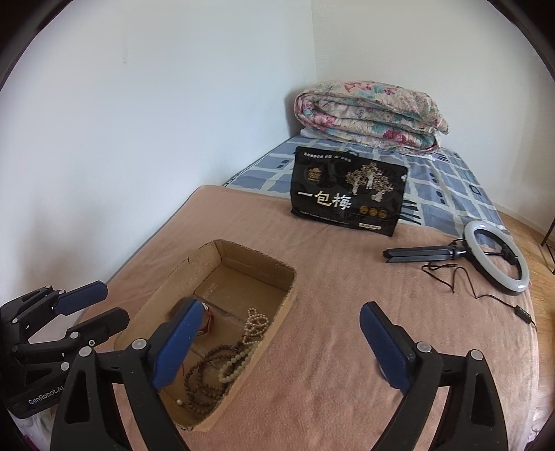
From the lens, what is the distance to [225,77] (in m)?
0.516

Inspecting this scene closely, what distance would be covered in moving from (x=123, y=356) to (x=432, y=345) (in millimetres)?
363

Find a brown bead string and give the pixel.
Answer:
(204, 378)

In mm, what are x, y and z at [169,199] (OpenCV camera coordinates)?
(-290, -109, 505)

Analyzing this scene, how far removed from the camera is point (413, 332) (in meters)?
0.259

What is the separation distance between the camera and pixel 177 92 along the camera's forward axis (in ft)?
1.312

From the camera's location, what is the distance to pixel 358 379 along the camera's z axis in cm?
22.4

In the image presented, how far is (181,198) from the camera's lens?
1.786 feet

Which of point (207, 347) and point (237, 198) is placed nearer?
point (207, 347)

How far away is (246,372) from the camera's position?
0.216m

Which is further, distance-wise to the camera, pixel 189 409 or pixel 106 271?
pixel 106 271

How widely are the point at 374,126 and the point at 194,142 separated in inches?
30.59

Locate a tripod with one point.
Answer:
[496,256]

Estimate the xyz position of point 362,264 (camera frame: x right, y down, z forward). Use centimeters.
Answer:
(15.3, 4.3, 36.9)

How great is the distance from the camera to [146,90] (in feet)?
1.055

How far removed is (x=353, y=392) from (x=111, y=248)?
53.5 centimetres

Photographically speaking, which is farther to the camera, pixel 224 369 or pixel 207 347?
pixel 207 347

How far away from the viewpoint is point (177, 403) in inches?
7.81

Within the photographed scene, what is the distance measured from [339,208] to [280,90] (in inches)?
29.51

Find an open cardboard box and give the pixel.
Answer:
(289, 277)
